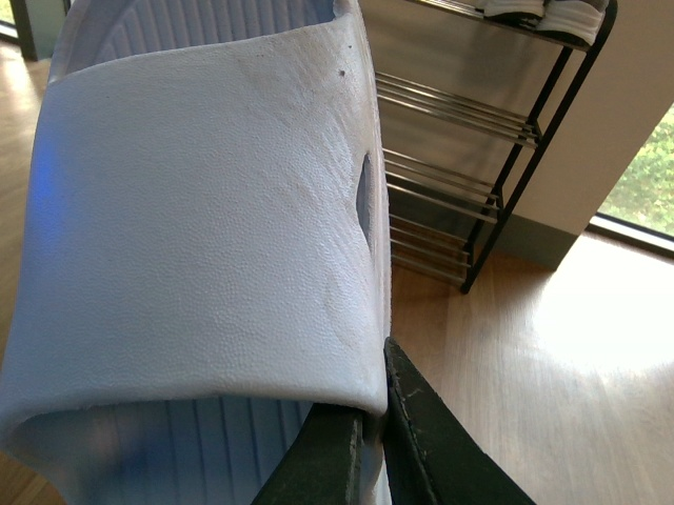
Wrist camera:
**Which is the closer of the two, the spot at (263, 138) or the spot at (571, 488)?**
spot at (263, 138)

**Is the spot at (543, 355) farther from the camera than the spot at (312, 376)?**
Yes

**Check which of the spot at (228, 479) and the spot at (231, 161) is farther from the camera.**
spot at (228, 479)

